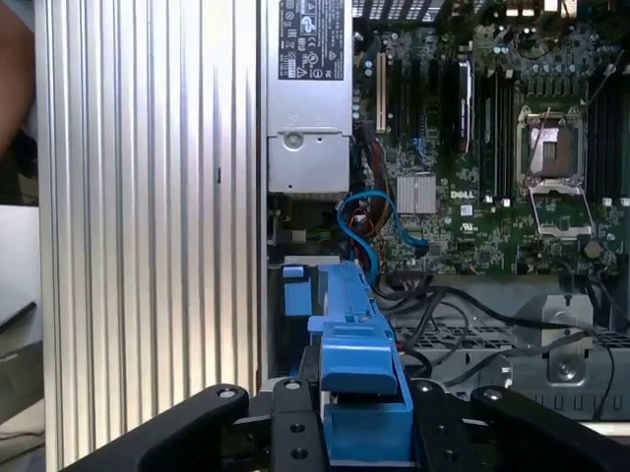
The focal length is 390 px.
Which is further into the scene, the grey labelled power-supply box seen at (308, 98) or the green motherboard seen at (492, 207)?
Probably the green motherboard.
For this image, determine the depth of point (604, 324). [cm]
Close to 45.1 cm.
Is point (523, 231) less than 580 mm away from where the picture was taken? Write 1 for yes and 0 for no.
1
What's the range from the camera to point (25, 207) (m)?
Close to 0.563 m.
